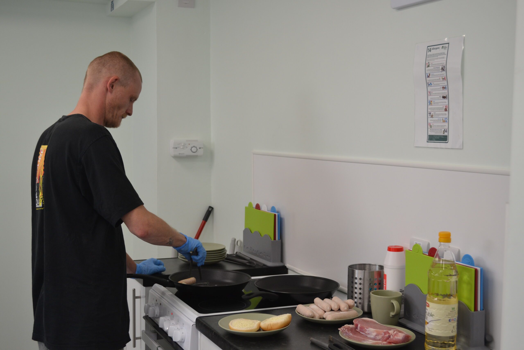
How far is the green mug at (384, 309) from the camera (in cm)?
137.1
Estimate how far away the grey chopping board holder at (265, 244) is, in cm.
219.5
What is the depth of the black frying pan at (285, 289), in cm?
173.1
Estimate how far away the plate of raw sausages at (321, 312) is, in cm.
140.2
